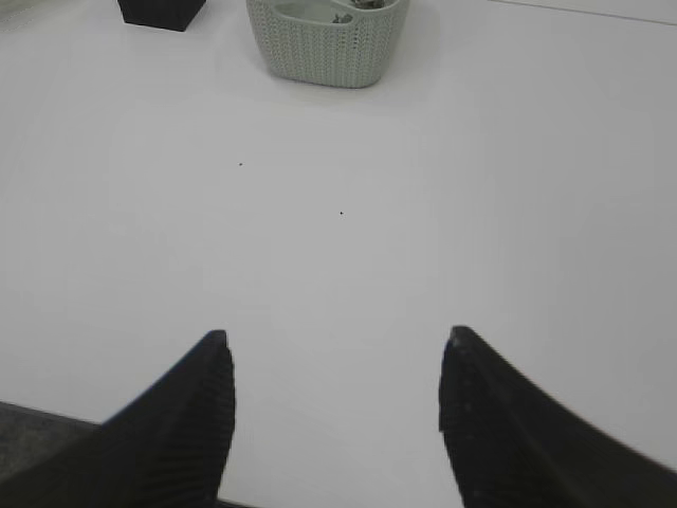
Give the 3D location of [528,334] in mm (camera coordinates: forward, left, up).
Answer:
(361, -130, -70)

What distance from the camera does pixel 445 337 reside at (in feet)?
1.175

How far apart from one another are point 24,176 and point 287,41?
254 mm

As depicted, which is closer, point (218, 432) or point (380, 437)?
point (218, 432)

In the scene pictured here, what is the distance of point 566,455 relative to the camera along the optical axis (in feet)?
0.230

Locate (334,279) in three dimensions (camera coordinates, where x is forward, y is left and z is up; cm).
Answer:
(38.4, 0.4, -3.4)

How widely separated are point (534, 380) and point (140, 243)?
29.9cm

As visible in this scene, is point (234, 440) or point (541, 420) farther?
point (234, 440)

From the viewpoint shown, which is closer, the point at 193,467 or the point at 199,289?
the point at 193,467

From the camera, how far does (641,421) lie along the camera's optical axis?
1.073 feet

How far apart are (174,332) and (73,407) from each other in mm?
72

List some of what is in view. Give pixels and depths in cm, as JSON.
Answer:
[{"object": "basket", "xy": [323, 49], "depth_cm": 48.0}]

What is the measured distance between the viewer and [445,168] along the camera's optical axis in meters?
0.459

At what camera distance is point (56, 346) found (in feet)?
1.134

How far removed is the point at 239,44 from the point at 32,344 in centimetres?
36.6

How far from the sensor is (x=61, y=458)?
0.231 ft

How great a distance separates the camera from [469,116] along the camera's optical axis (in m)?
0.502

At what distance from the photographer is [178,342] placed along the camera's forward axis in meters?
0.350
